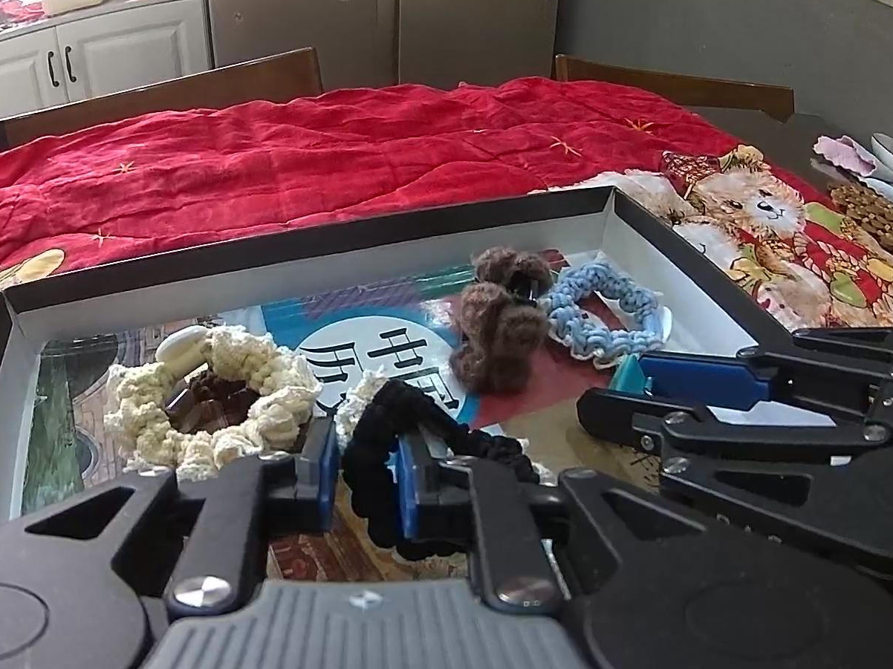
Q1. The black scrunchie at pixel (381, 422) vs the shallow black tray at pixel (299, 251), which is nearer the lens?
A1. black scrunchie

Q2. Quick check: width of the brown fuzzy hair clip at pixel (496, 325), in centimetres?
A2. 3.4

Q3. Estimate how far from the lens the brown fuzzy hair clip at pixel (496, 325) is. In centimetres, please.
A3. 19.0

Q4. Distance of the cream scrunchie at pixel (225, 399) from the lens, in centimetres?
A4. 18.1

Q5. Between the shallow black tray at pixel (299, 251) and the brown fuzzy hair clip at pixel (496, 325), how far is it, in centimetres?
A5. 10.0

